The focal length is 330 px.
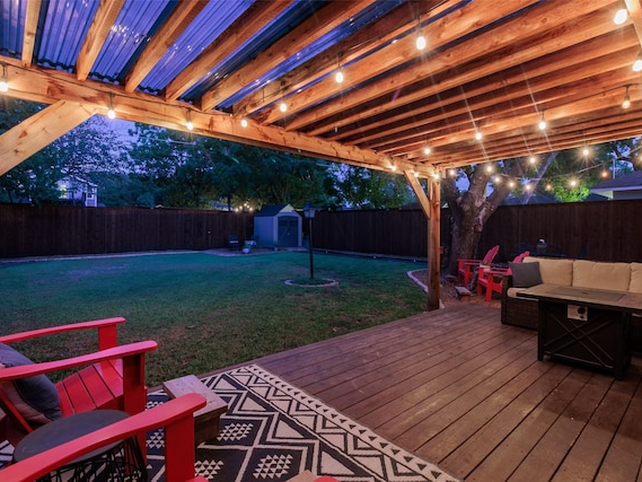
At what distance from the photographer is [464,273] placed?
719 cm

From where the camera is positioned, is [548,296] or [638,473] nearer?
[638,473]

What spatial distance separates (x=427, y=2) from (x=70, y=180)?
19.1 meters

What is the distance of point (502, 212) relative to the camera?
937 centimetres

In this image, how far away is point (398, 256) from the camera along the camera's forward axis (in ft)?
40.1

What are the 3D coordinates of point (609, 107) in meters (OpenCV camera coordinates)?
(2.78, -1.28, 3.21)

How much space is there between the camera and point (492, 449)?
1.90 metres

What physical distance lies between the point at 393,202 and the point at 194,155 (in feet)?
38.2

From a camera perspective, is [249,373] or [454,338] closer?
[249,373]

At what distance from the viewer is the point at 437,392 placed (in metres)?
2.55

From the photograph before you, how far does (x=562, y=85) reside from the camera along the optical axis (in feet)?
9.59

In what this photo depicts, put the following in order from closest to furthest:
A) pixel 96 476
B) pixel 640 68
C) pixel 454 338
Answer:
pixel 96 476 → pixel 640 68 → pixel 454 338

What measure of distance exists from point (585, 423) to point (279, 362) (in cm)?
232

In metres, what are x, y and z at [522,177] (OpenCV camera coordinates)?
(4.98, -1.56, 8.22)

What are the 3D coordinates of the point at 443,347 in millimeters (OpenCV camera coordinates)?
(1295, 1117, 3510)

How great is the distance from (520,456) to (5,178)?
1488cm

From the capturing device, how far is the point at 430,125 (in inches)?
152

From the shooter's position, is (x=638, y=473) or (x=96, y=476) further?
(x=638, y=473)

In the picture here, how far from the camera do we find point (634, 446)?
1.93m

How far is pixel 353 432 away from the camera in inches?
81.5

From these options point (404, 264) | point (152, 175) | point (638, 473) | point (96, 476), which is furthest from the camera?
point (152, 175)

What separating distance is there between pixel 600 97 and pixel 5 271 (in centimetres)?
1235

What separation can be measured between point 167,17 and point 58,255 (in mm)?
13816
